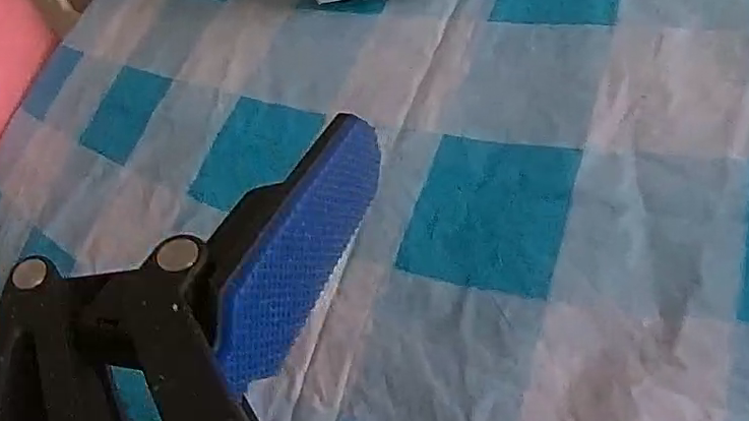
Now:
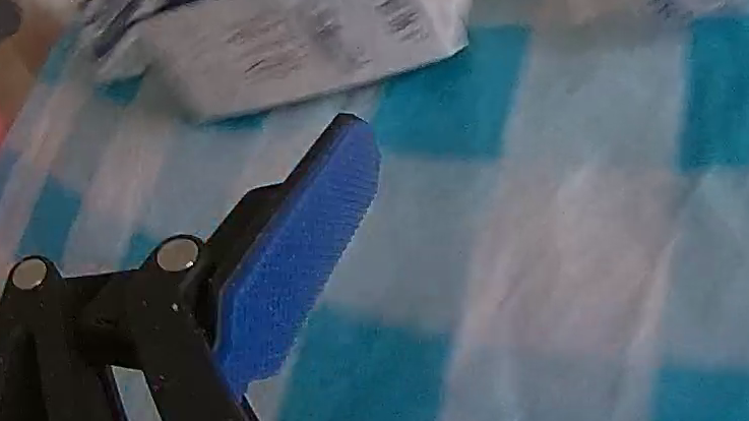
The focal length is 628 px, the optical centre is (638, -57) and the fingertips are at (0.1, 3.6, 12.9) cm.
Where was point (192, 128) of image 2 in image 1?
[307, 11]
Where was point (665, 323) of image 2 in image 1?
out of view
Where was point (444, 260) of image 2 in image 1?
[569, 95]
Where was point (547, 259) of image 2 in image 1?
[658, 89]
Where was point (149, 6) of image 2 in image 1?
out of view
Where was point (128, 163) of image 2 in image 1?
[228, 46]
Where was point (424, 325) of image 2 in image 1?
[555, 140]
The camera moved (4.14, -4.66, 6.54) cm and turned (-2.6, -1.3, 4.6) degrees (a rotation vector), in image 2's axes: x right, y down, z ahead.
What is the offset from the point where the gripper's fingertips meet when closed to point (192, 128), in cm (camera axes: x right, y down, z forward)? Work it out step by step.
Same point in image 1: (307, 11)
Lens distortion: too large to triangulate
Estimated depth ≈ 21.6 cm
Right of the camera ≈ -19.6 cm
Down from the camera ≈ 8.1 cm
From the fingertips = (right, down, depth) − fingertips = (-19.6, 8.1, 21.6) − (0.1, 3.6, 12.9) = (-19.7, 4.5, 8.7) cm
Between the fingers? no
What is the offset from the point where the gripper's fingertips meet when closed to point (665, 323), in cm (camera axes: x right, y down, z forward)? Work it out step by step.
Same point in image 1: out of view, so can't triangulate
Estimated depth ≈ 13.9 cm
Right of the camera ≈ 0.7 cm
Down from the camera ≈ 9.7 cm
From the fingertips = (right, down, depth) − fingertips = (0.7, 9.7, 13.9) − (0.1, 3.6, 12.9) = (0.6, 6.1, 1.0) cm
Between the fingers? no
